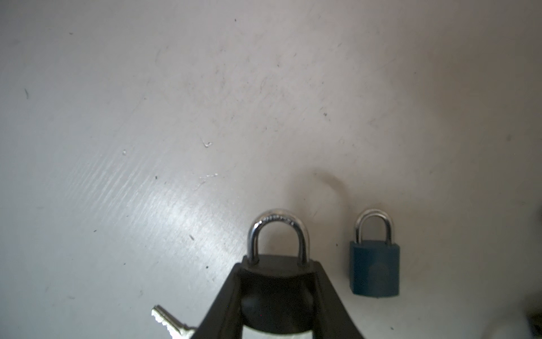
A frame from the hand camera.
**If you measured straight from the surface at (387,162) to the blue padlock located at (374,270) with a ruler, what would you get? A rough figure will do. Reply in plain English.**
Straight-line distance, the surface at (387,162) to the blue padlock located at (374,270): 55 millimetres.

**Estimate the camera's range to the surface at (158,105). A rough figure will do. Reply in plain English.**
Seen from the camera, the surface at (158,105) lies at a depth of 114 millimetres.

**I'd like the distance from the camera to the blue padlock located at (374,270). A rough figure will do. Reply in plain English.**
The camera depth at the blue padlock located at (374,270) is 99 millimetres.

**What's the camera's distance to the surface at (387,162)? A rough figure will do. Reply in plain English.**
The distance between the camera and the surface at (387,162) comes out to 107 millimetres.

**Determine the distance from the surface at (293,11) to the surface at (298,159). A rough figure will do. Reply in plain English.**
Taking depth into account, the surface at (293,11) and the surface at (298,159) are 79 millimetres apart.

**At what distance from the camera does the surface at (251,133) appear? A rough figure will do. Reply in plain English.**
From the lens, the surface at (251,133) is about 111 millimetres away.

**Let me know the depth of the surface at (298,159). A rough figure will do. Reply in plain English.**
From the viewpoint of this photo, the surface at (298,159) is 110 millimetres away.

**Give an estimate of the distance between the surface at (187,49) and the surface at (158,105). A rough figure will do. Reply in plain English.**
The actual distance between the surface at (187,49) and the surface at (158,105) is close to 36 millimetres.

